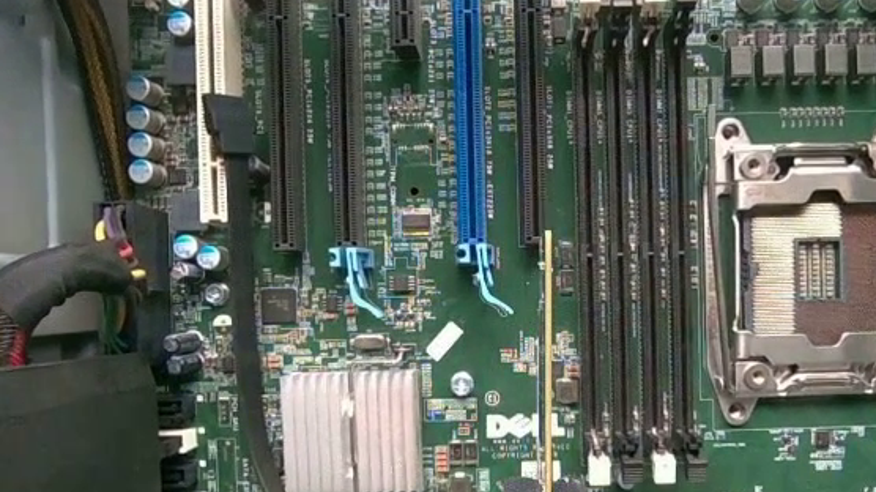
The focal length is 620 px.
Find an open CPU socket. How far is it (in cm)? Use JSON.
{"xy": [818, 273], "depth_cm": 21.0}
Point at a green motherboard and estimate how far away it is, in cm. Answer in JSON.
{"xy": [410, 163], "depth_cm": 21.2}
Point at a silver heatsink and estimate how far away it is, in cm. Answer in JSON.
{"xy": [352, 432], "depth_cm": 20.7}
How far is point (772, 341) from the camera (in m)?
0.207
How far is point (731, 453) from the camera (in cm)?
21.4
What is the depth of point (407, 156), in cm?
21.2
